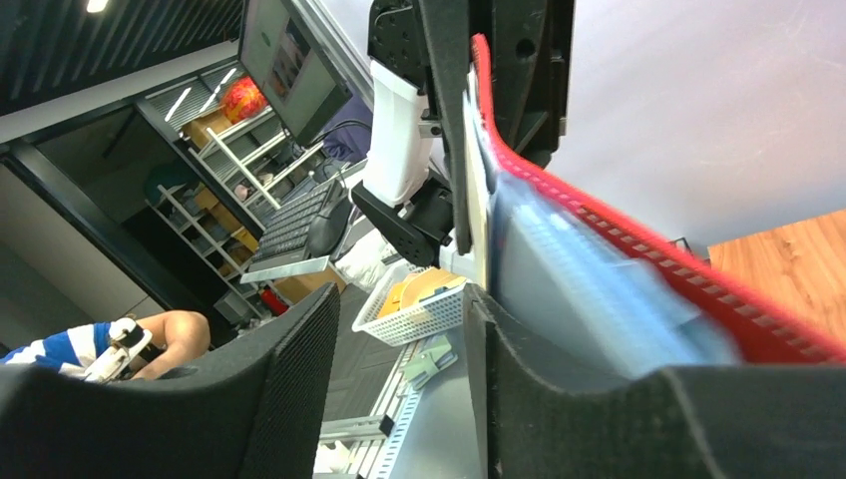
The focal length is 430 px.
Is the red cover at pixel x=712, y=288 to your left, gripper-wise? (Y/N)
N
